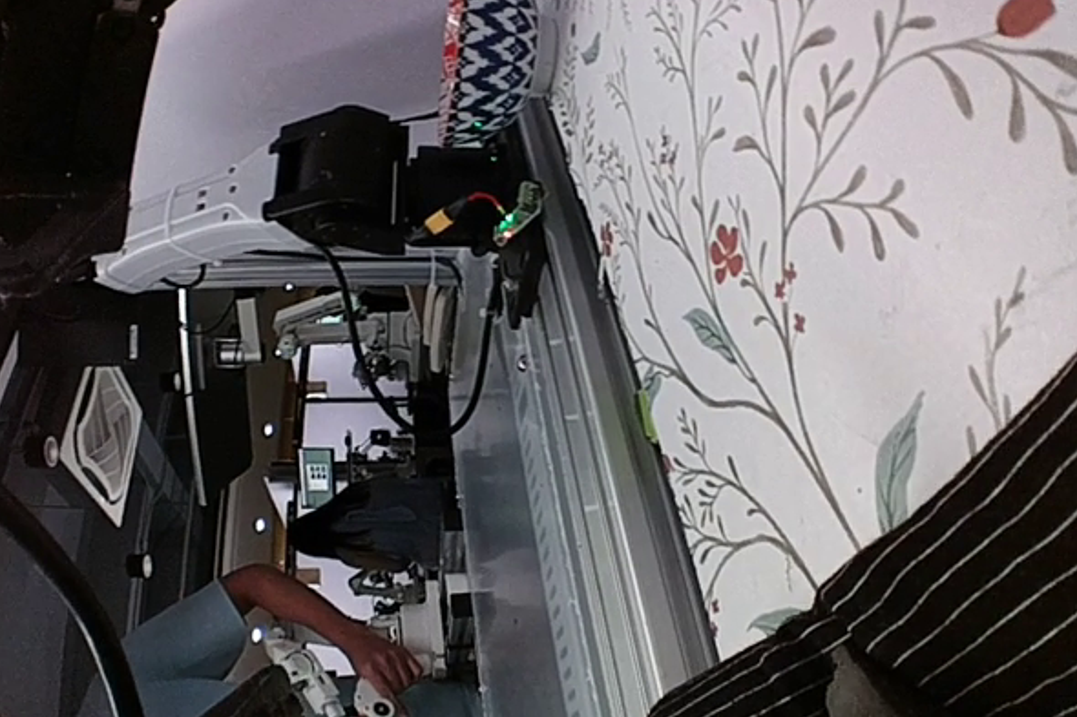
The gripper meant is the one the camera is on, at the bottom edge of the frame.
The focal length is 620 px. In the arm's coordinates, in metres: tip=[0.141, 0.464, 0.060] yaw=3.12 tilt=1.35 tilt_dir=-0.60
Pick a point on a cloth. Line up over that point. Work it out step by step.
Cloth: pixel (995, 602)
Where the gripper would land: (774, 667)
Error right in the picture ≈ 0.042 m
Error up in the picture ≈ 0.018 m
Picture right, in the arm's axes = (cos(yaw), sin(yaw)) = (cos(3.12), sin(3.12)) = (-1.000, 0.022)
Picture up, in the arm's axes = (-sin(yaw), cos(yaw)) = (-0.022, -1.000)
Move = error right × picture right + error up × picture up = 0.042 × (-1.000, 0.022) + 0.018 × (-0.022, -1.000) = (-0.042, -0.017) m
Target = tip + move = (0.141, 0.464) + (-0.042, -0.017) = (0.099, 0.447) m
Distance to move = √((-0.042)² + (-0.017)²) = 0.045 m
Lined up before the move (within 0.02 m)? 0.045 ≥ 0.02, so no
